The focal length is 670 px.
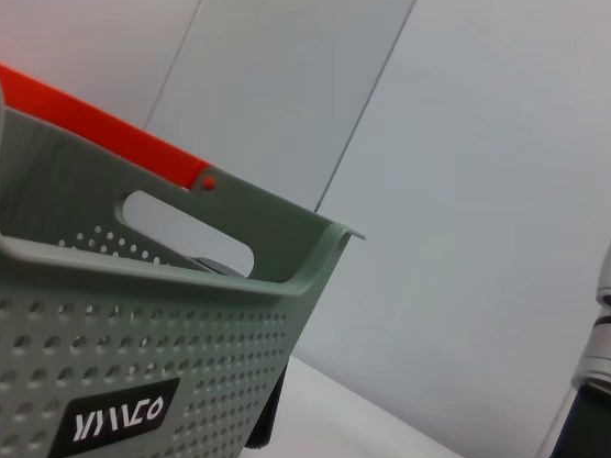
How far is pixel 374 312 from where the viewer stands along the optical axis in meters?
0.859

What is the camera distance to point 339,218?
0.894m

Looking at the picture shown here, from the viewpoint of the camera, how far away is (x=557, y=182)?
80.2 cm

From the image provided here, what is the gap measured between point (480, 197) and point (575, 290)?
6.12 inches

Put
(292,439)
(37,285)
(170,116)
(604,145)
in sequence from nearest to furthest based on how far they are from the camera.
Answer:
(37,285) < (292,439) < (604,145) < (170,116)

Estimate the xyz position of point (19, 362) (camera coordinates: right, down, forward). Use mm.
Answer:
(-75, 35, 176)

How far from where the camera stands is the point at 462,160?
0.847 meters

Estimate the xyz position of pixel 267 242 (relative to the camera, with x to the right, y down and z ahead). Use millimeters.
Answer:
(-23, 8, 408)

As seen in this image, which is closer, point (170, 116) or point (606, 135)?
point (606, 135)

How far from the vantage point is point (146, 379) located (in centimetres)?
22.9

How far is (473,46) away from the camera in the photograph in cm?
86.3

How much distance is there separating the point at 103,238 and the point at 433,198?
0.503 m

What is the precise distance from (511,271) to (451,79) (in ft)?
0.845

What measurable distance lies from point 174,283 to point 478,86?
28.24 inches

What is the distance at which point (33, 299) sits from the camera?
17.1cm

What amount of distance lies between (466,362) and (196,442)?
1.897 ft

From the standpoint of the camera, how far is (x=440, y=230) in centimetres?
84.4

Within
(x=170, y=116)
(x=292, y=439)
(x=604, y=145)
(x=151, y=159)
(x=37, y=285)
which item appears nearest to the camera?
(x=37, y=285)

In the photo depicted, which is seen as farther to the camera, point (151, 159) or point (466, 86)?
point (466, 86)

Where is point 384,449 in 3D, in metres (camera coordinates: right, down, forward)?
(0.077, 0.217, 0.654)

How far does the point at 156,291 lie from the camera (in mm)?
209

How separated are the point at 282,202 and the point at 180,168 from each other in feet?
0.259
